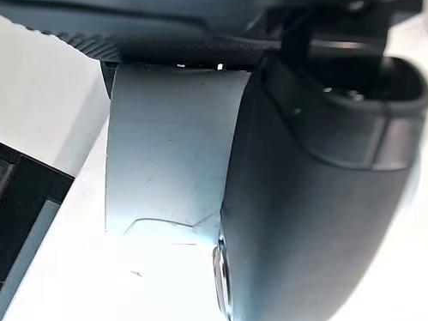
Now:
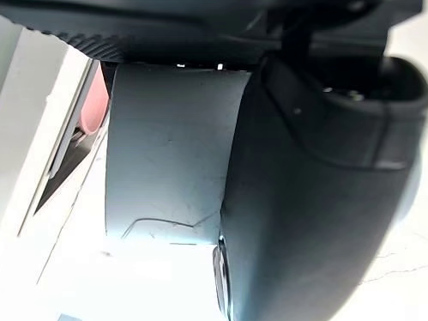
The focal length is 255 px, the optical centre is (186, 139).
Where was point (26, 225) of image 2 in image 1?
hidden
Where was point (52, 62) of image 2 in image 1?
hidden
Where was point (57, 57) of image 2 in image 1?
hidden
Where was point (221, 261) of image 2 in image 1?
on the gripper
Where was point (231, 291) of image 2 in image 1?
on the gripper
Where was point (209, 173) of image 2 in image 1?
moved
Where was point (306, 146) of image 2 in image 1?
on the gripper
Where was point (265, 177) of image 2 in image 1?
on the gripper
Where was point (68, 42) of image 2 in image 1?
on the gripper
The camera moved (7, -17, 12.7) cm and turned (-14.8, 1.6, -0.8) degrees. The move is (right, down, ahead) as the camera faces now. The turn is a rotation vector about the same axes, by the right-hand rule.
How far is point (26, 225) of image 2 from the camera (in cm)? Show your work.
Match in image 1: hidden, so can't triangulate
Depth ≈ 36.2 cm
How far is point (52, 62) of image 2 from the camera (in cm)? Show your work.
Match in image 1: hidden, so can't triangulate
Depth ≈ 22.7 cm
